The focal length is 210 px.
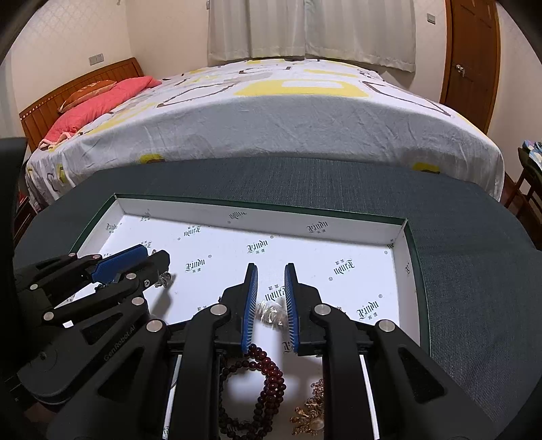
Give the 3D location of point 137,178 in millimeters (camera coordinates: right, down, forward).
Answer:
(-251, -75, 331)

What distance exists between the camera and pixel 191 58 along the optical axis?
1335 mm

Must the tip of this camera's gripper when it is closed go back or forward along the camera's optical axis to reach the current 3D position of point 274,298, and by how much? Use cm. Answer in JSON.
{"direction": "forward", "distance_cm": 2.1}

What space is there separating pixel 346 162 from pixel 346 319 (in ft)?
0.938

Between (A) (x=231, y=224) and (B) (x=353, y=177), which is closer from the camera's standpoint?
(A) (x=231, y=224)

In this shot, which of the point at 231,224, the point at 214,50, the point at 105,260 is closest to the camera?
the point at 105,260

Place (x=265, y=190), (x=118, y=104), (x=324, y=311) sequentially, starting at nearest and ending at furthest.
(x=324, y=311) → (x=265, y=190) → (x=118, y=104)

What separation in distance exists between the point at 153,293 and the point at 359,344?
167mm

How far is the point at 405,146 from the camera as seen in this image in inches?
11.62

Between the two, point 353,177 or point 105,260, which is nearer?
point 105,260

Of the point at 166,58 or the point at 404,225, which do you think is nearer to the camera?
the point at 404,225

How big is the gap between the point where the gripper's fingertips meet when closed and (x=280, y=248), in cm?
5.4

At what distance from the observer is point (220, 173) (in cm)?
31.8

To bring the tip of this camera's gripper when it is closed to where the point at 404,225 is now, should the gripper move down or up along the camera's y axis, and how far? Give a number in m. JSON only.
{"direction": "up", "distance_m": 0.031}

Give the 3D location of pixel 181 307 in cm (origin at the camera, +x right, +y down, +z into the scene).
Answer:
(-7.2, 7.2, 14.7)

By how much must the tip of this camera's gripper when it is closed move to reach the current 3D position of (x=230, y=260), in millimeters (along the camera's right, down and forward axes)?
(-36, 0, 48)

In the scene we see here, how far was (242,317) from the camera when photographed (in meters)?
0.077

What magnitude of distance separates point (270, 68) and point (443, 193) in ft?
2.750

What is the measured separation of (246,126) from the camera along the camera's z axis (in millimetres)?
336

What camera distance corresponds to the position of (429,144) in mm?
280

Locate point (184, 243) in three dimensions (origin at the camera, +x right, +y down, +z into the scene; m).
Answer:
(-0.085, 0.025, 0.193)

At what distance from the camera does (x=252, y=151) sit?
35.2cm

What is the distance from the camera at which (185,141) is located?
0.367 m

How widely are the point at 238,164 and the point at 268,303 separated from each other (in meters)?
0.246

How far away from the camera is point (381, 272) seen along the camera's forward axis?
0.505 feet

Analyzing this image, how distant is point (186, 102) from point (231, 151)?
18.7 cm

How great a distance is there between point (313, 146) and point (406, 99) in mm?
270
